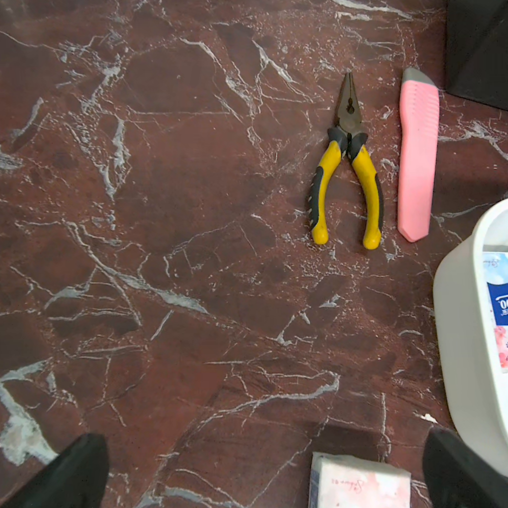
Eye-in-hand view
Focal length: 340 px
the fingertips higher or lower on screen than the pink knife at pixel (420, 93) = lower
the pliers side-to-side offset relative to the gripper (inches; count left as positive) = -2.7
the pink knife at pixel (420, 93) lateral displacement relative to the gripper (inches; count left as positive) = -5.4
